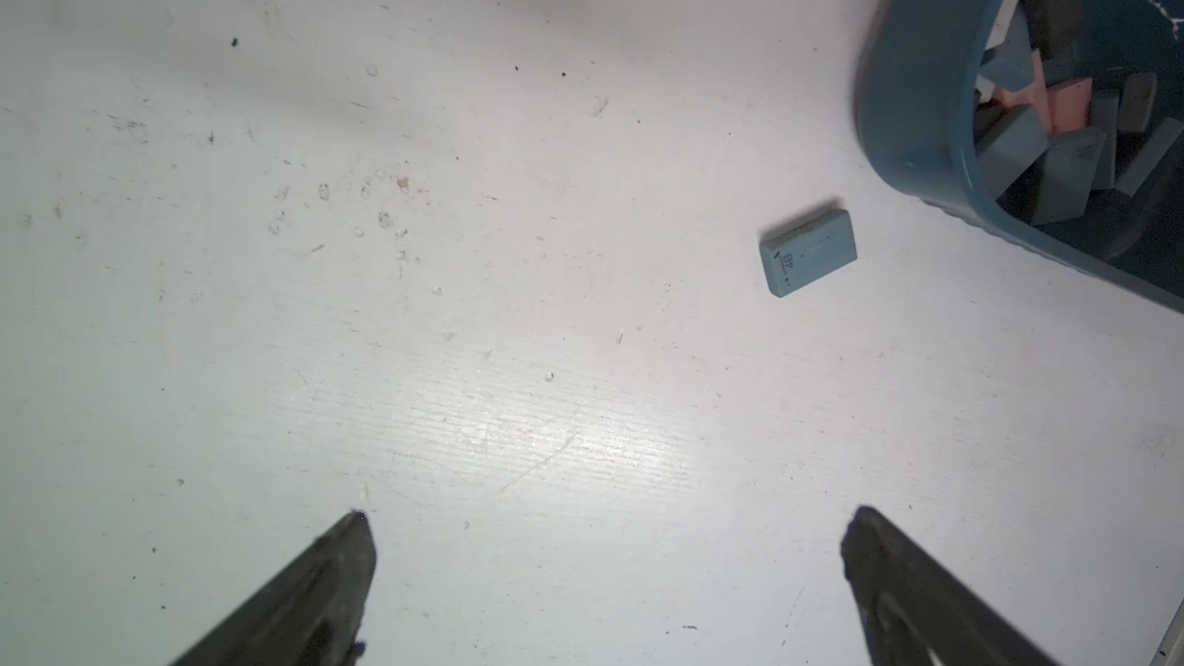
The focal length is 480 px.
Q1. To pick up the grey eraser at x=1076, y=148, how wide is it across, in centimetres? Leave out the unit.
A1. 3

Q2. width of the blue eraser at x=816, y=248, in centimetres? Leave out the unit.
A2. 3

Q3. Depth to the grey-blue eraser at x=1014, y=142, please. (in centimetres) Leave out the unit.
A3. 23

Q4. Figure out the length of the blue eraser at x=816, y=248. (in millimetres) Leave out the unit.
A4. 47

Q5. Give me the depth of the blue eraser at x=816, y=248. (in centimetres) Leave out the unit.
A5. 22

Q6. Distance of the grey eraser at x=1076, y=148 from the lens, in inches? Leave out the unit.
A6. 9

